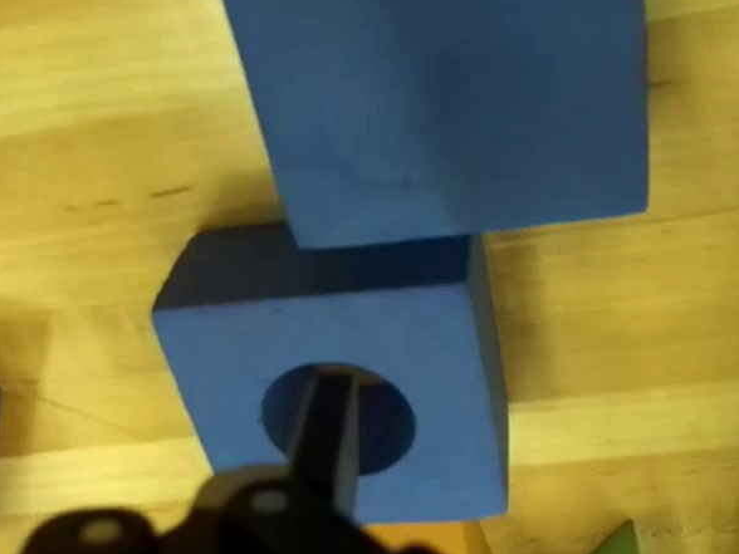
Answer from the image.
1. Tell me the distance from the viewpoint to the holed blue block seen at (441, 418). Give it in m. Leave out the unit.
0.225
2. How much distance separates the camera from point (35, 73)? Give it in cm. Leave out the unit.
22.4
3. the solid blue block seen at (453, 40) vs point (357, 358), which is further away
point (357, 358)
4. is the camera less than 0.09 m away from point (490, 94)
No
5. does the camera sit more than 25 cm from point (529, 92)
No
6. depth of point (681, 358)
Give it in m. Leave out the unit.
0.245
